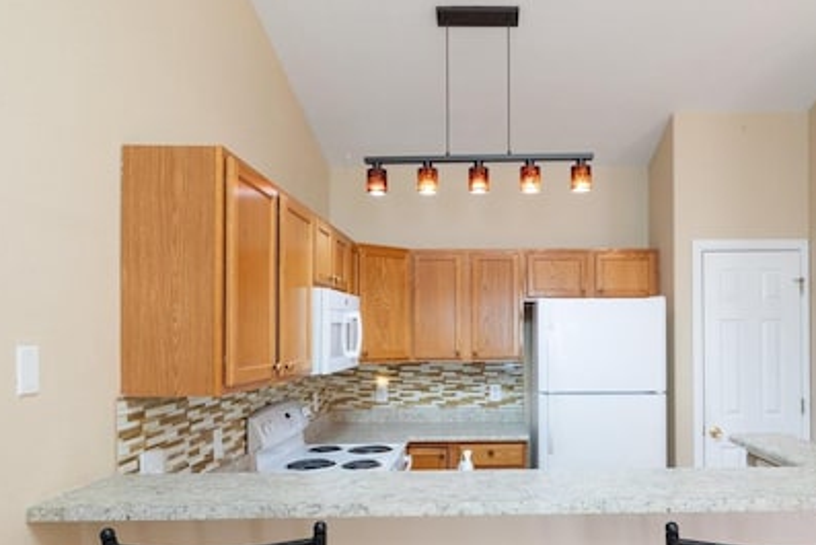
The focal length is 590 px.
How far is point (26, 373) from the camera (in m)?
1.437
